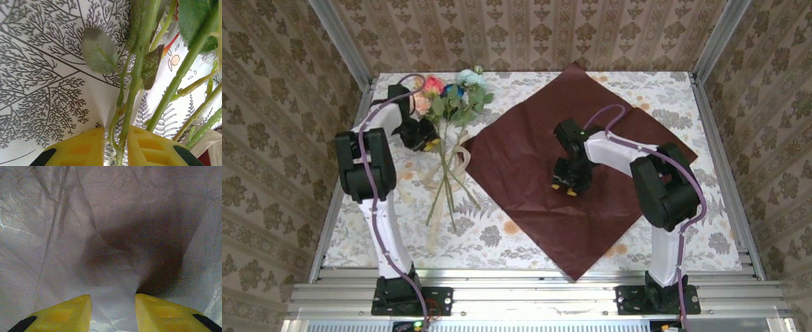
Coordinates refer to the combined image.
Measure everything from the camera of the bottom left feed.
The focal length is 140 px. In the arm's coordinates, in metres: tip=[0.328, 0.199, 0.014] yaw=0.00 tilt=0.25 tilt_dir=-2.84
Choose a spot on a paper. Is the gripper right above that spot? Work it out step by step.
Paper: at (114, 217)
Where the gripper would land: (114, 298)
Offset right in the picture ≈ 0.002 m
Offset up in the picture ≈ 0.058 m
Picture right, in the arm's axes = (cos(yaw), sin(yaw)) = (cos(0.00), sin(0.00)) = (1.000, 0.000)
Picture up, in the arm's axes = (-sin(yaw), cos(yaw)) = (0.000, 1.000)
Move = offset right · picture right + offset up · picture up = 0.002 · (1.000, 0.000) + 0.058 · (0.000, 1.000) = (0.002, 0.058) m
New position = tip + move = (0.328, 0.199) + (0.002, 0.058) = (0.330, 0.257) m
Length of the move = √(0.002² + 0.058²) = 0.058 m
Lined up (within 0.02 m)? 0.058 ≥ 0.02, so no
